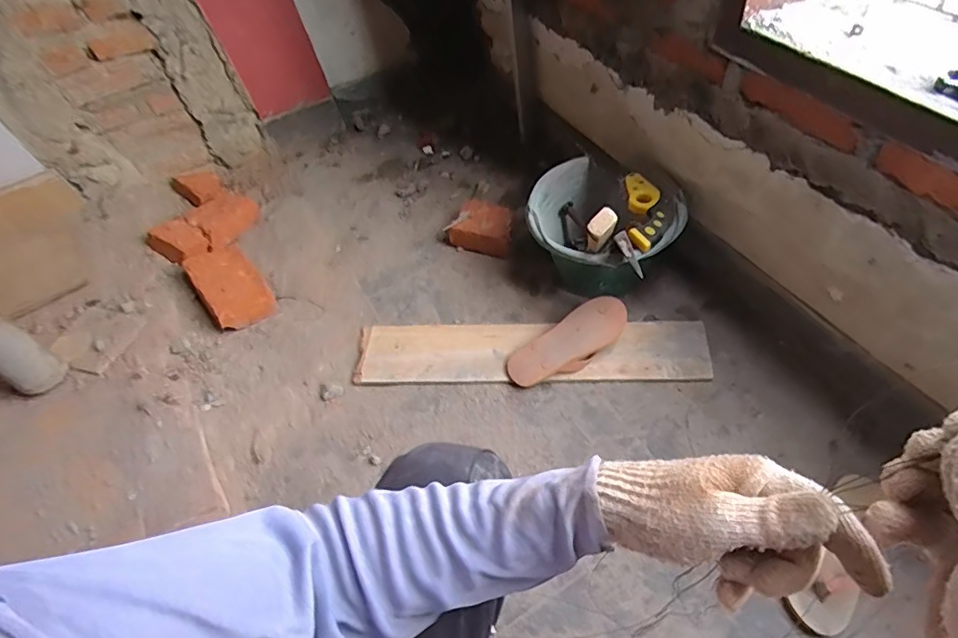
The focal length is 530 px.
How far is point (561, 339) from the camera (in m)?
0.90
